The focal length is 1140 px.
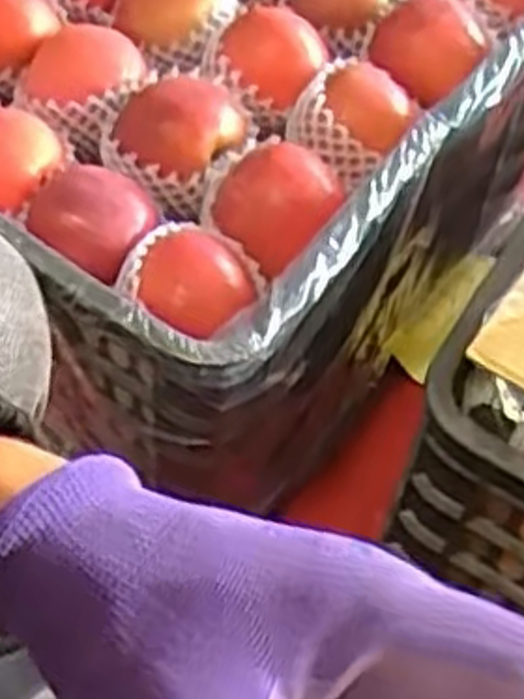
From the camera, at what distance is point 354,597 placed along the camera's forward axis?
0.883 ft

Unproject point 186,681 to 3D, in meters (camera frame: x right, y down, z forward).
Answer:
(-0.017, 0.073, 0.256)

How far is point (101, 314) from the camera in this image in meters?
0.627

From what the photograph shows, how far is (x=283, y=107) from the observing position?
0.762m

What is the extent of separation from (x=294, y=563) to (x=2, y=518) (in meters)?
0.073

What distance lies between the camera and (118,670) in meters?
0.260

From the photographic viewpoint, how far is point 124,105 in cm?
75.5

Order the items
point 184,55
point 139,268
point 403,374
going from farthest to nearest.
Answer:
1. point 403,374
2. point 184,55
3. point 139,268

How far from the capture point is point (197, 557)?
0.910ft

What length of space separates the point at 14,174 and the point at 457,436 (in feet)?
1.045

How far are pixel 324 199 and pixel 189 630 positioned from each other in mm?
468

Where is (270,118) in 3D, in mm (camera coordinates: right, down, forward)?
(6, -157, 767)

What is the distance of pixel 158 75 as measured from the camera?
77.2 cm

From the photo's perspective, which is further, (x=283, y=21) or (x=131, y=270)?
(x=283, y=21)

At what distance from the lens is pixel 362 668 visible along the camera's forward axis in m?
0.263

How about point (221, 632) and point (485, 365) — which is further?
point (485, 365)

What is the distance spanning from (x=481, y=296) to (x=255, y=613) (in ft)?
1.364

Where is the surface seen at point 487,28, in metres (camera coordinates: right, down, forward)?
(0.163, -0.232, 0.819)

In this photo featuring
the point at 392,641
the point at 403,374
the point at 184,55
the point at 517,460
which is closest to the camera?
the point at 392,641

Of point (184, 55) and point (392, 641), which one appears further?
point (184, 55)

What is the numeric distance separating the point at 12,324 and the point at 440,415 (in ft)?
0.904

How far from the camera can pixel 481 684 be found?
0.852 ft

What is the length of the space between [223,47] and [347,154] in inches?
4.61
